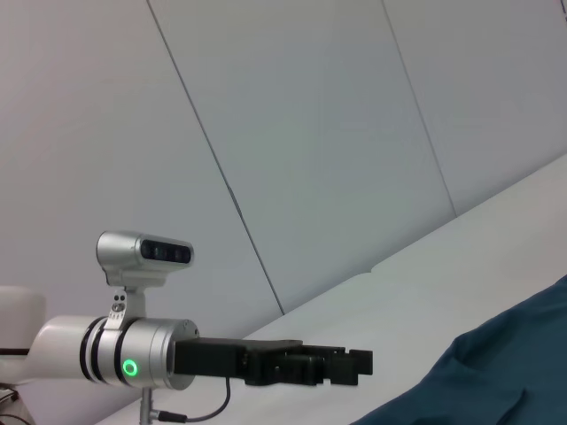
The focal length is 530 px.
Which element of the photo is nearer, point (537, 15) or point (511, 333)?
point (511, 333)

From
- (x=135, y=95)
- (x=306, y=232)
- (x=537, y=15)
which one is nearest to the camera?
(x=135, y=95)

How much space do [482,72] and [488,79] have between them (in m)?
0.019

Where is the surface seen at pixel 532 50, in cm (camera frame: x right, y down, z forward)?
(47.0, -31.7, 104.2)

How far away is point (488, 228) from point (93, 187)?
2.006 ft

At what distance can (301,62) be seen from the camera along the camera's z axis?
0.880 meters

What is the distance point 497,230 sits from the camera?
0.840 metres

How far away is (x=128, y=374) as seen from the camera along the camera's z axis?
0.418 metres

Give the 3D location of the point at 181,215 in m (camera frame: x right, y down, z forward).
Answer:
(-0.166, 0.001, 0.832)

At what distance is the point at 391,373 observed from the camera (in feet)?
1.898

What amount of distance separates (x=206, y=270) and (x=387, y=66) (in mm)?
466

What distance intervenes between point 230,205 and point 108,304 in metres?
0.235

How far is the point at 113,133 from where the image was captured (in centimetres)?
78.7

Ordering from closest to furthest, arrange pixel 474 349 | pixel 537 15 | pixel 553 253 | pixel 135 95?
1. pixel 474 349
2. pixel 553 253
3. pixel 135 95
4. pixel 537 15

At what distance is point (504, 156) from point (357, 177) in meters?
0.319

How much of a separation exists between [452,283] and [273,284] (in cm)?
30.0

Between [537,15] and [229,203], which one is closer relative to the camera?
[229,203]

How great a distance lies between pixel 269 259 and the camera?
88.9 centimetres

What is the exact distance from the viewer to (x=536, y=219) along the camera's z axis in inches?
32.23

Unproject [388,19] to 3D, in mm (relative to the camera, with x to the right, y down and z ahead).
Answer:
(172, -336, 928)

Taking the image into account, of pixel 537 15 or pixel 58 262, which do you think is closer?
pixel 58 262

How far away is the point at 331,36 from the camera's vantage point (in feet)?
2.933

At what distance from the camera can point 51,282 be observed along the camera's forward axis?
77.5 cm
